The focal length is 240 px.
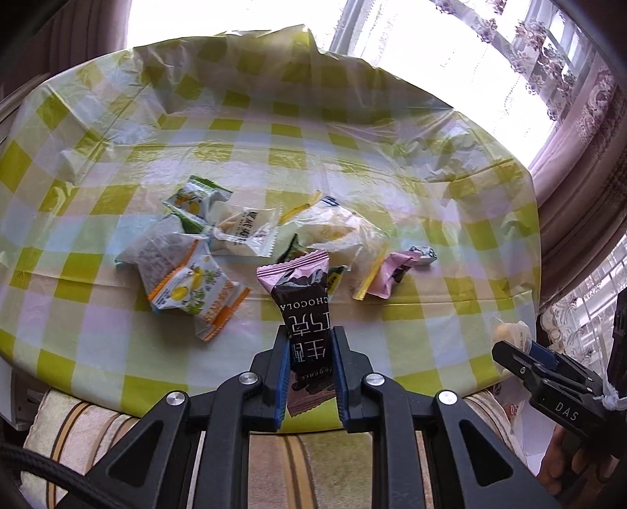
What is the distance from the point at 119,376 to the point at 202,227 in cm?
15.3

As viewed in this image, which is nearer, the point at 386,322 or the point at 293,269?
the point at 293,269

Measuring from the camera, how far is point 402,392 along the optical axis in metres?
0.068

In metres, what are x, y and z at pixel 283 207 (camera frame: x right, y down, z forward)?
(-0.030, -0.073, 0.273)

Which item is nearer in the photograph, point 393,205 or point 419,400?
point 419,400

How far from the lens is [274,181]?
0.297 meters

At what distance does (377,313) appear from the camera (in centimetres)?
22.6

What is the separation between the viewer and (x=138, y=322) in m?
0.162

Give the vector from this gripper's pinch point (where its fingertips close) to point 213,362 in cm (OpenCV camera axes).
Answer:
(-7.3, 3.5, 3.4)

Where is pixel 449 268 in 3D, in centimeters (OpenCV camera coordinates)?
(19.2, -0.3, 29.4)

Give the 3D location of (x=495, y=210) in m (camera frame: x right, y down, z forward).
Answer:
(0.343, -0.112, 0.338)

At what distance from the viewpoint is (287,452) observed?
0.124 meters

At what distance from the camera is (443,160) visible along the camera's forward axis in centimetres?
41.1

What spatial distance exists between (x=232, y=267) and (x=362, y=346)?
136 millimetres

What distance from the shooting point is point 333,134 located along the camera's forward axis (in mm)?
432

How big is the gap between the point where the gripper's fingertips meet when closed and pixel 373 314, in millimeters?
112

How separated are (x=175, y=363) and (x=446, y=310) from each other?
0.931 ft

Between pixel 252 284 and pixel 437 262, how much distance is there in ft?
0.786

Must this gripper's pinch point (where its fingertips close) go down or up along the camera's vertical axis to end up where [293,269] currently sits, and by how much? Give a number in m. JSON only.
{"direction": "up", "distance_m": 0.035}

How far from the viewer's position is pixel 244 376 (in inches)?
3.06

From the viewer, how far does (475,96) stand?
0.528 metres

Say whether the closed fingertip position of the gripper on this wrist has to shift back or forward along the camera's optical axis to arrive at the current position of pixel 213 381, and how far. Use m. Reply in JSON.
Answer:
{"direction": "forward", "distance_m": 0.026}

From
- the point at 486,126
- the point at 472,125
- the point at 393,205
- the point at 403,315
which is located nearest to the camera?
the point at 403,315

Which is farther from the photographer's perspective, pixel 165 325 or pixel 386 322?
pixel 386 322

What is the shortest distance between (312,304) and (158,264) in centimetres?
12.6

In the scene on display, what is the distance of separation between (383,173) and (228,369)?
38.3 cm

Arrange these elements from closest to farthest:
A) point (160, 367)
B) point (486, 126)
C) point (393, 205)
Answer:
point (160, 367), point (393, 205), point (486, 126)
